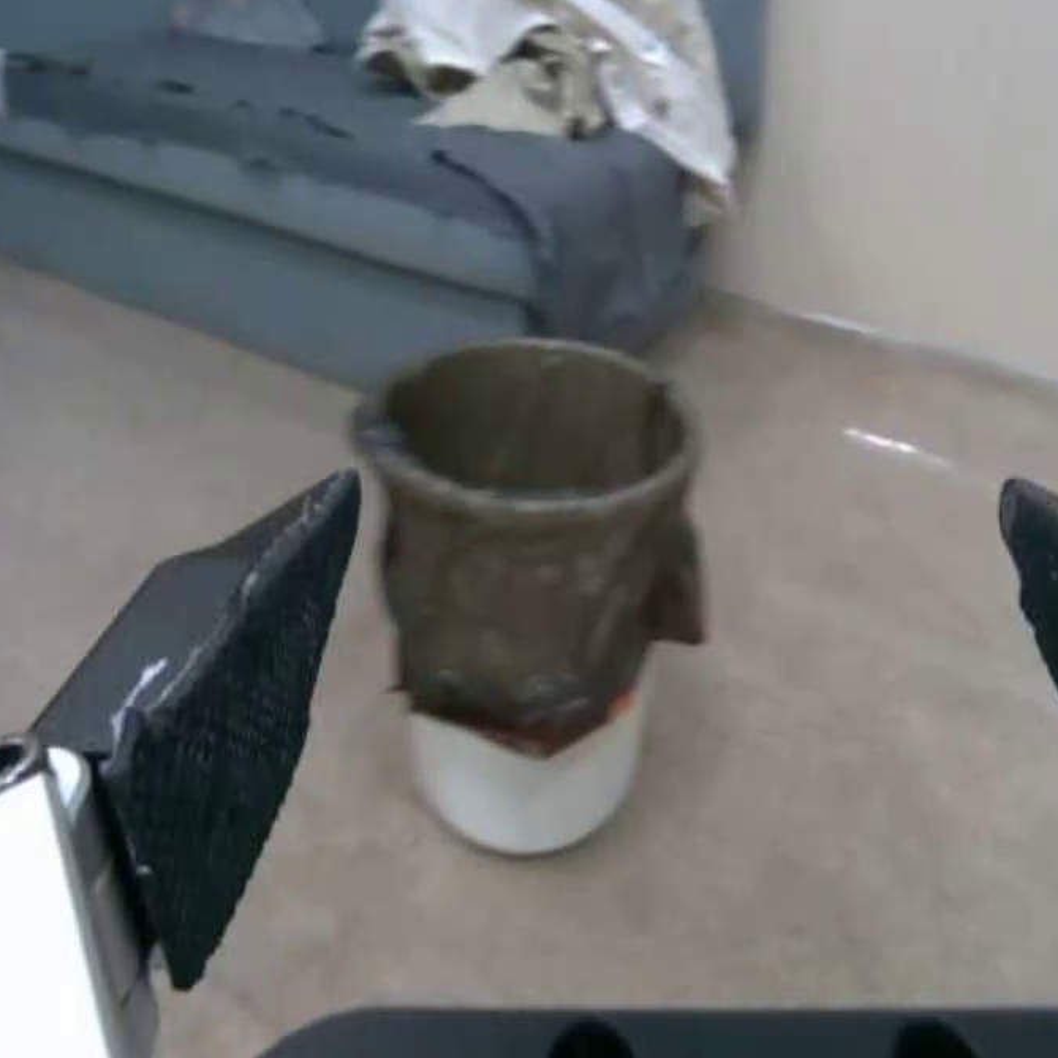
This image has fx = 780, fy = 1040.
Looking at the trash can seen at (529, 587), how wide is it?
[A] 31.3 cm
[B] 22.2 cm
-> [B]
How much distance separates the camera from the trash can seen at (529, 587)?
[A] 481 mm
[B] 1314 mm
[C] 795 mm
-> [A]
